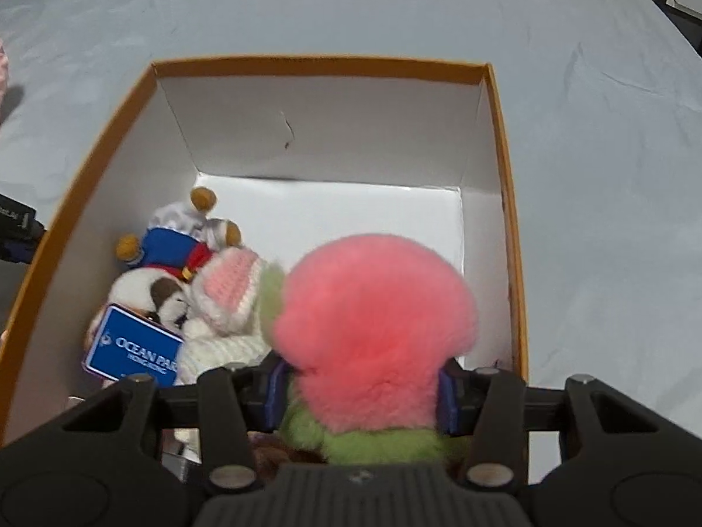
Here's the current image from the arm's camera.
[INFO] grip width for the fluffy pink ball: 2.3 inches
[INFO] depth reading for the grey bedsheet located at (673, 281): 11.9 inches
[INFO] distant one of the blue tag, the fluffy pink ball: the blue tag
